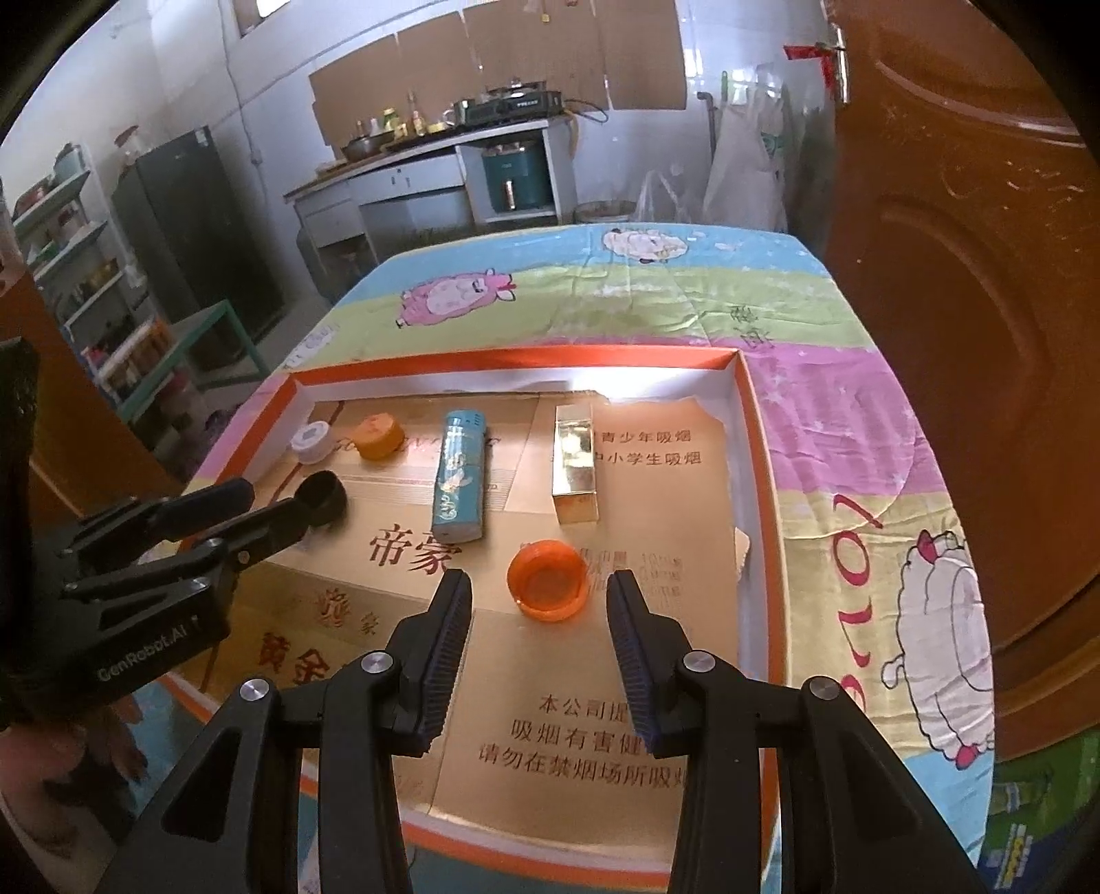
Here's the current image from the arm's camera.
1. gripper aperture needed for the orange cap at pixel (548,580), in centimeters? Reply in plain English.
Approximately 3.2 cm.
2. Which one's nearer, the green stool or the lighter? Reply in plain English.
The lighter is closer.
3. How far do you reckon the gold box at pixel (575,463) is from the green stool at pixel (243,333), in centimeters? Reply in plain English.
My estimate is 162.6 cm.
4. Nearer to camera: the orange cap at pixel (548,580), or the black cap at pixel (324,497)? Reply in plain English.
The orange cap is closest.
